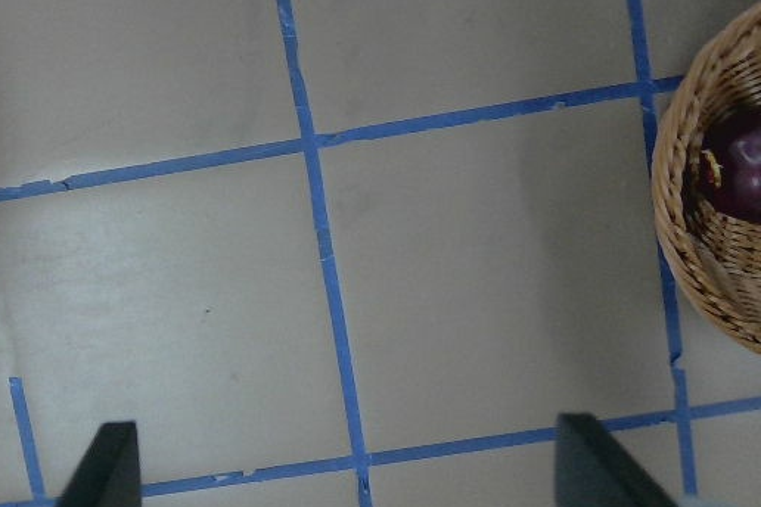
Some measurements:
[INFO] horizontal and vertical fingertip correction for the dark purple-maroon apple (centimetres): 27.7 to the right; 3.2 up
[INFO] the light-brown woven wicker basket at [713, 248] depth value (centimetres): 47.3
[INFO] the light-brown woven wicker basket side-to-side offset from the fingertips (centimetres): 27.8 to the right
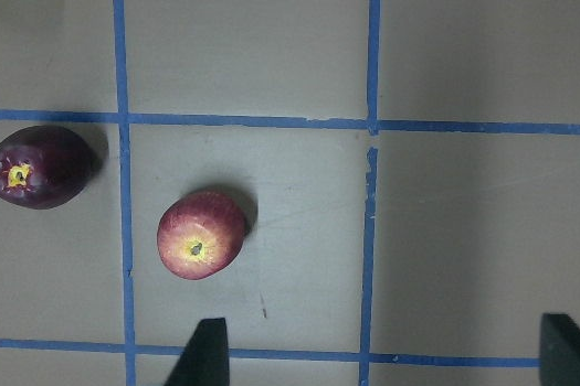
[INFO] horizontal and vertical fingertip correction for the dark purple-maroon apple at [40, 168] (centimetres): 26.7 to the left; 0.6 up
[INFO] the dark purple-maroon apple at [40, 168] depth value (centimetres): 42.9
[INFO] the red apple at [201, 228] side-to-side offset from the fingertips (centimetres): 13.6 to the left
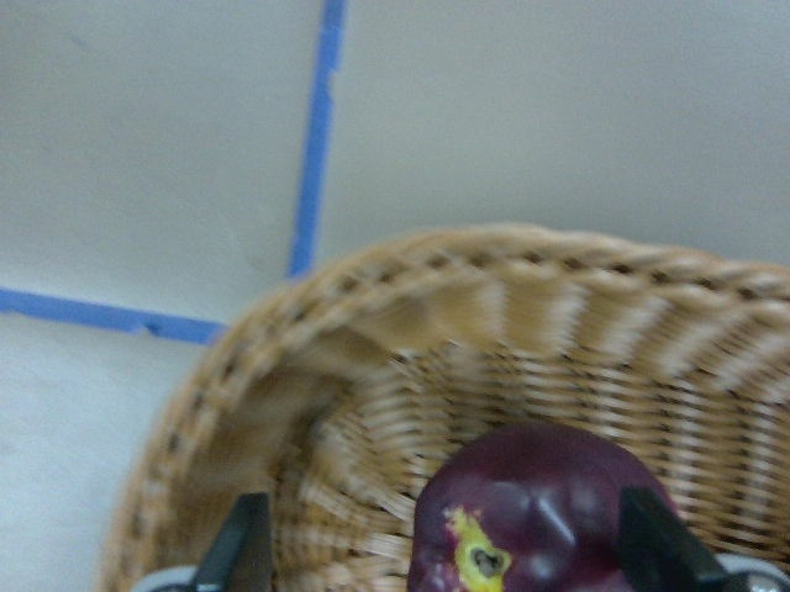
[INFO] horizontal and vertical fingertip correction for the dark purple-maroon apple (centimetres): 2.0 to the right; 0.0 down
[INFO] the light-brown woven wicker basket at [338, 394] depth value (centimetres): 21.9
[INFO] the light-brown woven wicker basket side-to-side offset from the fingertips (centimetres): 3.4 to the left
